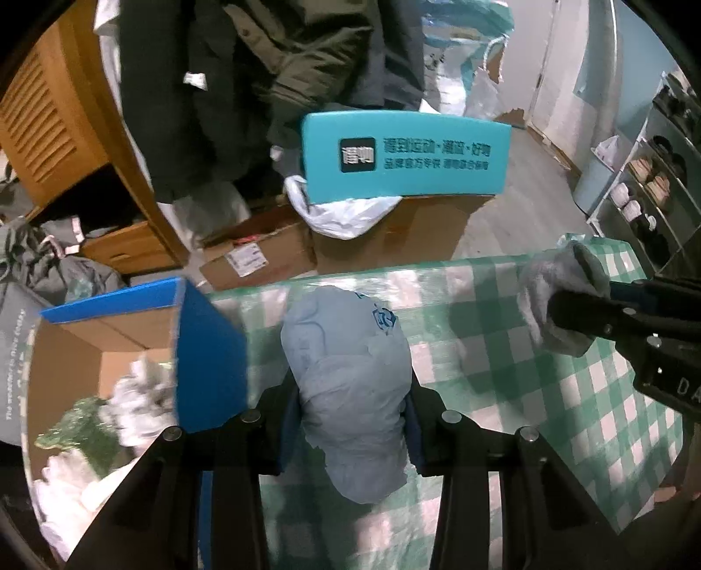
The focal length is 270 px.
Give the depth of the open blue cardboard box seen at 206,350 relative to the camera. Tell me briefly. Roughly 14.9 cm from the viewpoint.
What depth does the camera see the point at 309,241 at? Tell me briefly. About 61.8 cm.
Please compare the green checked tablecloth seen at 482,350 and the teal sign seen at 403,158 and say which is nearer to the camera. Tell me briefly. The green checked tablecloth, it seems.
Quick one: depth of the white plastic bag seen at 346,215? Tell me briefly. Depth: 38.4 cm.
Work out how far the point at 404,524 is from the camera's viewpoint. Tell me briefly. 15.3 cm, roughly.
